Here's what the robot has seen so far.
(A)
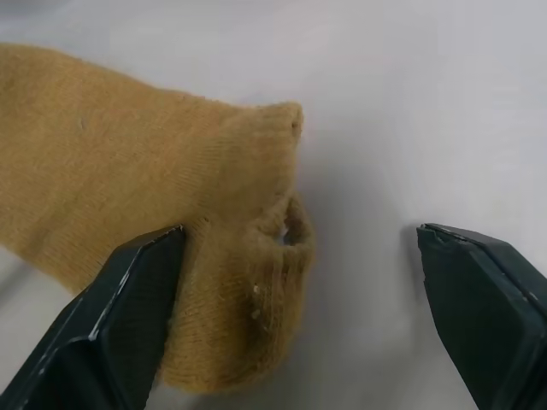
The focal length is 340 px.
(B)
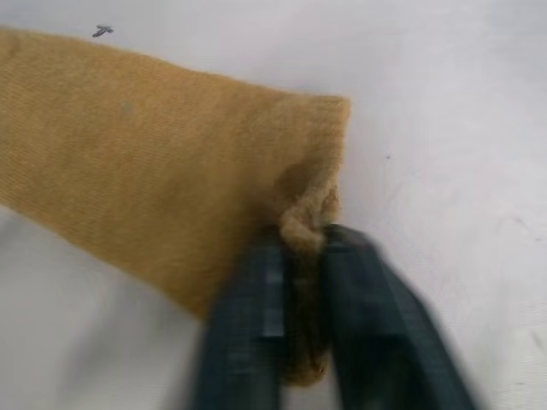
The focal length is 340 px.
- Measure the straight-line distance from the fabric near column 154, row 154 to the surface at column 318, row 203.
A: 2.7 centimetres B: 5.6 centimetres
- B: 5.6 centimetres
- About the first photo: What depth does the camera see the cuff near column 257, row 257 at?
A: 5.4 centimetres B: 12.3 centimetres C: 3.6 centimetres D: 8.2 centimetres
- D: 8.2 centimetres
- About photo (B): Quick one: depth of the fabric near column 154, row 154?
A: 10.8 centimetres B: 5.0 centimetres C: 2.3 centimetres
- A: 10.8 centimetres
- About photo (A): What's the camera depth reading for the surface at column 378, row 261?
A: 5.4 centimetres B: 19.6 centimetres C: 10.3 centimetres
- C: 10.3 centimetres
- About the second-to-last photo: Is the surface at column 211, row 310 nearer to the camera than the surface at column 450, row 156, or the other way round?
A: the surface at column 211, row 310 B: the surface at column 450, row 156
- A: the surface at column 211, row 310
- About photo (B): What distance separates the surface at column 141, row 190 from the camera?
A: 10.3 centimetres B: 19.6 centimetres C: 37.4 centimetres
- A: 10.3 centimetres
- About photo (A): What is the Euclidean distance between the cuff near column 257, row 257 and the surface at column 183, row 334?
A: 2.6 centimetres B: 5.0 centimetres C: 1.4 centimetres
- A: 2.6 centimetres
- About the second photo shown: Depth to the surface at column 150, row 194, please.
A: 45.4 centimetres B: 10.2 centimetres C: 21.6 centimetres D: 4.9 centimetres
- B: 10.2 centimetres
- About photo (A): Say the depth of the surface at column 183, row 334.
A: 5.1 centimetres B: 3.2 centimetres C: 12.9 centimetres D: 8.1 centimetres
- D: 8.1 centimetres
